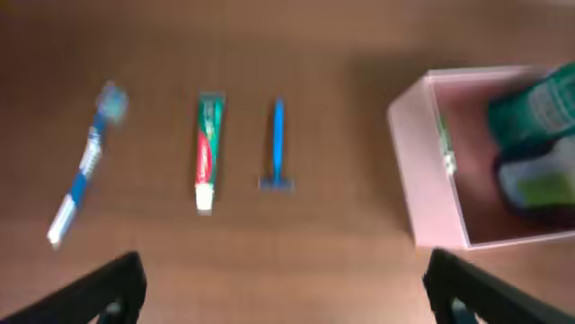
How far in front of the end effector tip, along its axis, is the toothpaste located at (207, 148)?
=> About 0.253 m.
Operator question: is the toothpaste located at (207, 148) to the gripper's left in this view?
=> Yep.
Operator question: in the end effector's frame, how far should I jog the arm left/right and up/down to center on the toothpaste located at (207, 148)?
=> 0.097 m left / 0.067 m down.
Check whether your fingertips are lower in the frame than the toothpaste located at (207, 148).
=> Yep.
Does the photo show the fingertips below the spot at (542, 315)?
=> Nope.
